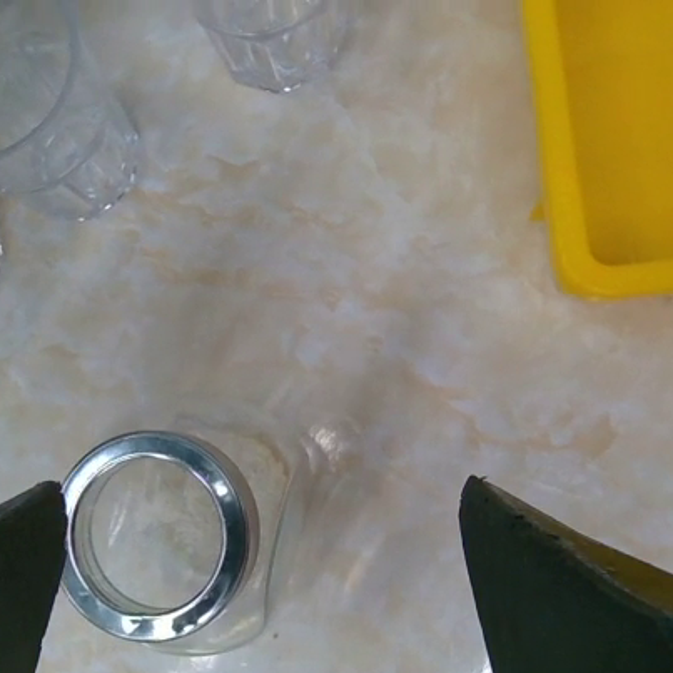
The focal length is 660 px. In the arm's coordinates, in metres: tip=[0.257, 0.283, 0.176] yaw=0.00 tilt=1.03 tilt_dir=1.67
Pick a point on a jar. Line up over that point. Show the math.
Jar: pixel (184, 508)
Going straight down, the gripper lands at: (327, 498)
Gap right in the picture ≈ -0.038 m
Gap up in the picture ≈ -0.004 m
Picture right, in the arm's axes = (cos(yaw), sin(yaw)) = (cos(0.00), sin(0.00)) = (1.000, 0.000)
Picture up, in the arm's axes = (-sin(yaw), cos(yaw)) = (0.000, 1.000)
Move = gap right · picture right + gap up · picture up = -0.038 · (1.000, 0.000) + (-0.004) · (0.000, 1.000) = (-0.038, -0.004) m
Target = tip + move = (0.257, 0.283) + (-0.038, -0.004) = (0.219, 0.279) m
Length of the move = √((-0.038)² + (-0.004)²) = 0.038 m
Lined up before moving (within 0.02 m)? 0.038 ≥ 0.02, so no
